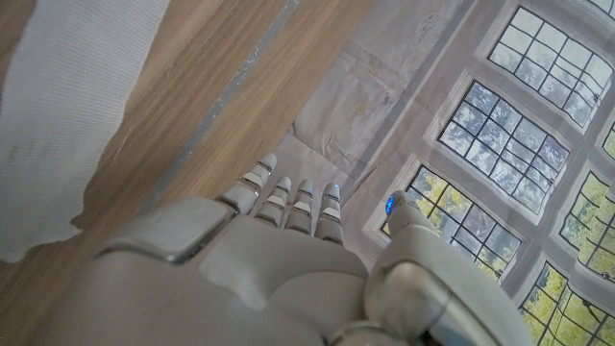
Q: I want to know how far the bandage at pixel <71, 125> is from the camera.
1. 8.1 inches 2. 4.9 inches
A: 2.
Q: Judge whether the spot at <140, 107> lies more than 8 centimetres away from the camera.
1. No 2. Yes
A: 2.
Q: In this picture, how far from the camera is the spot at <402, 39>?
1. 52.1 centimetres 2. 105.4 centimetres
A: 1.
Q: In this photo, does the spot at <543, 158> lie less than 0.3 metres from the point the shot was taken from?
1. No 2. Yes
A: 1.
